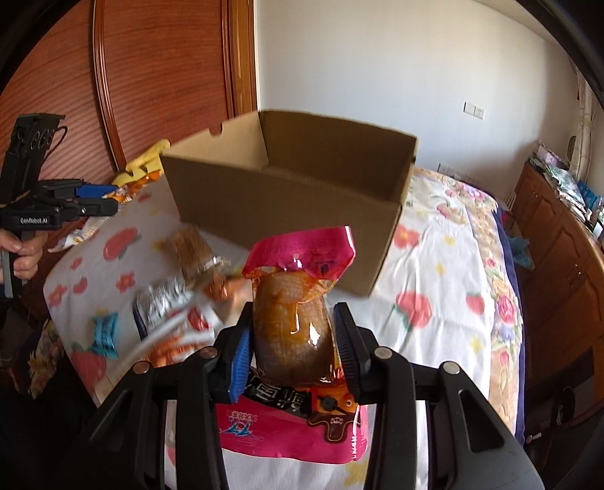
Is a small blue packet in the frame?
yep

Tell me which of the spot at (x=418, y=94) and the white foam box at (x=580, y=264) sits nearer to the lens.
I can't see the white foam box here.

What is the depth value of the box at (x=302, y=204)?
The camera is separated from the box at (x=302, y=204) by 18.8 cm.

Is the camera closer to the spot at (x=141, y=257) than to the spot at (x=466, y=210)?
yep

From where this photo was taken, how far away is the spot at (x=248, y=173)?
From the lens, the spot at (x=248, y=173) is about 19.2 cm away.

